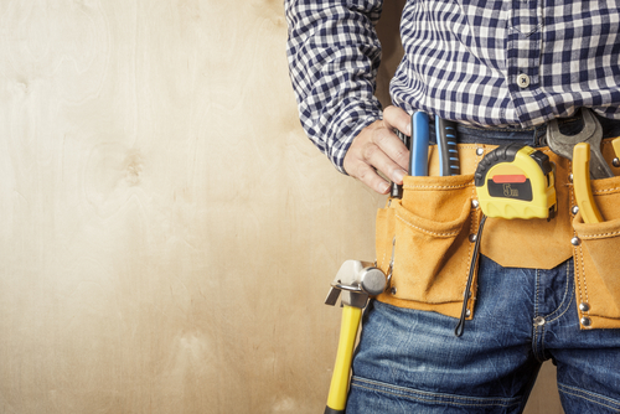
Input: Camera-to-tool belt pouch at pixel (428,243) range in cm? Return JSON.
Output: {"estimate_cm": 57.8}
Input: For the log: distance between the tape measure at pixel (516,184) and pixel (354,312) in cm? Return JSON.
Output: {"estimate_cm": 23.8}
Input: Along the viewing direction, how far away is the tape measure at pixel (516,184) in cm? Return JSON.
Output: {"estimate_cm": 51.9}
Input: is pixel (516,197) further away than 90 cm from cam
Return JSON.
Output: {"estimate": false}
